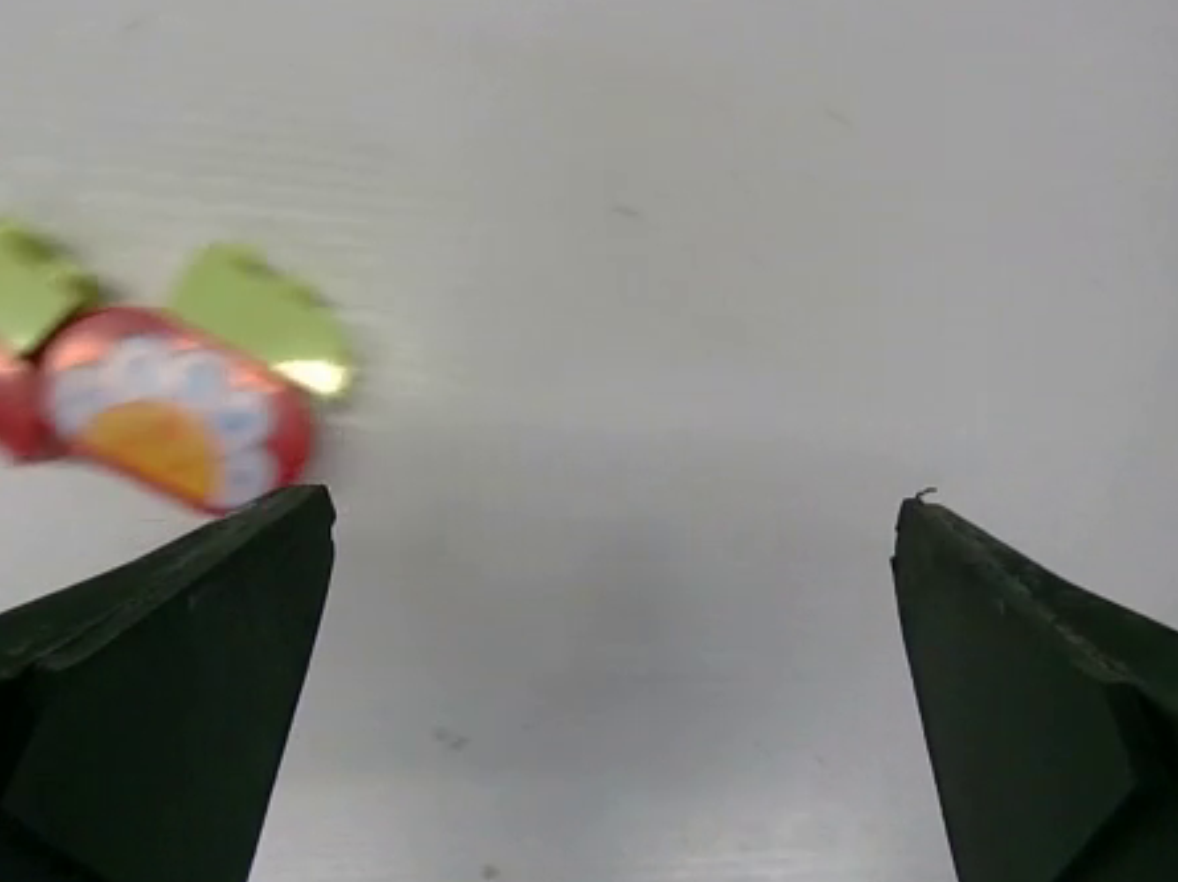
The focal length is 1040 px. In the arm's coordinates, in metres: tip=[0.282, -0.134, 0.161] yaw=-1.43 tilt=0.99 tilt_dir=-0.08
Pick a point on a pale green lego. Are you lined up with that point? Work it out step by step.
Pale green lego: pixel (9, 284)
Where the gripper would land, going straight down: (459, 496)
Error right in the image: about -0.109 m
Error up in the image: about 0.049 m
Image right, in the arm's axes = (cos(yaw), sin(yaw)) = (cos(-1.43), sin(-1.43)) = (0.140, -0.990)
Image up, in the arm's axes = (-sin(yaw), cos(yaw)) = (0.990, 0.140)
Move = error right * image right + error up * image up = -0.109 * (0.140, -0.990) + 0.049 * (0.990, 0.140) = (0.033, 0.115) m
New position = tip + move = (0.282, -0.134) + (0.033, 0.115) = (0.315, -0.019) m
Distance to move = sqrt(0.033^2 + 0.115^2) = 0.120 m
Lined up (within 0.02 m)? 0.120 >= 0.02, so no
